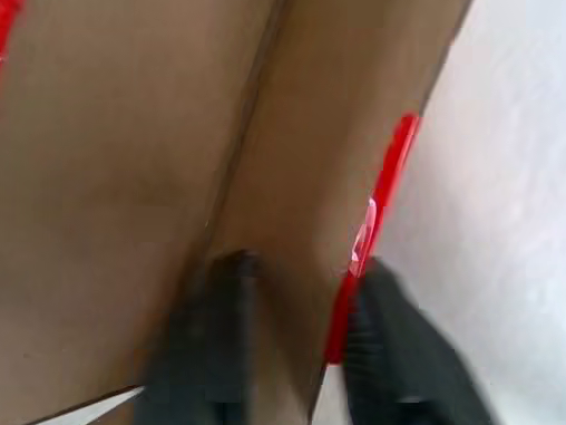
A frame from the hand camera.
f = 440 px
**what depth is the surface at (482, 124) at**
97 millimeters

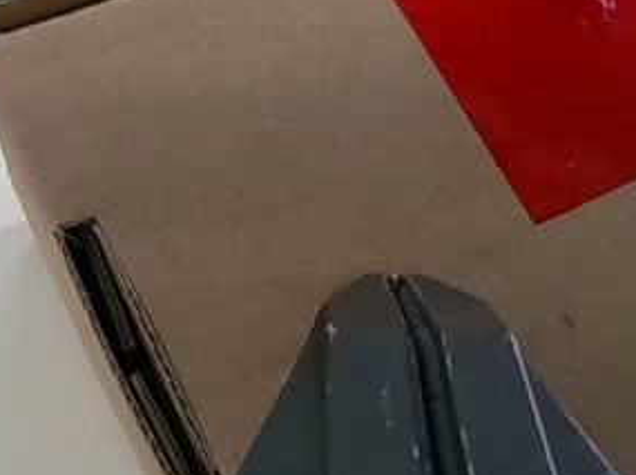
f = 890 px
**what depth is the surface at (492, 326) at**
83 millimeters

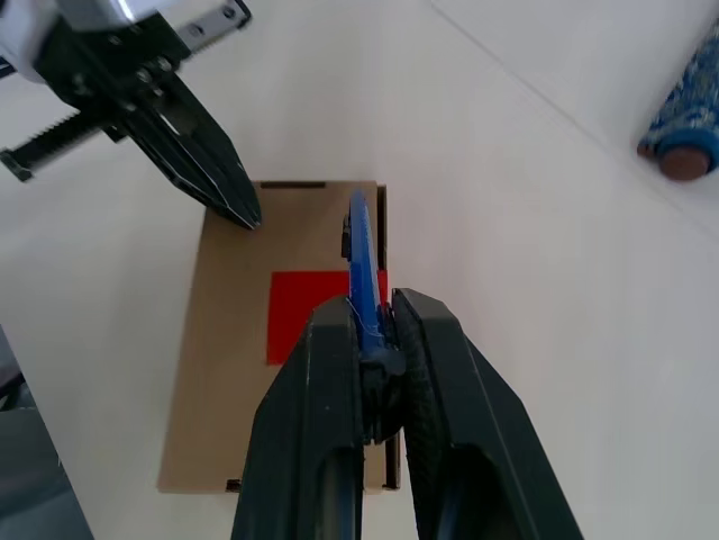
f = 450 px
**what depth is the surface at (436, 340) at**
71 millimeters

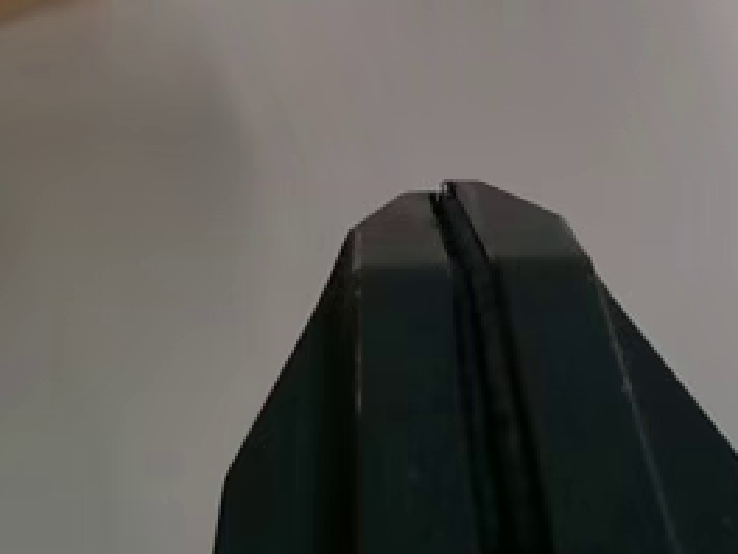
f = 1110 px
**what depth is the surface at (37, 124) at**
127 millimeters

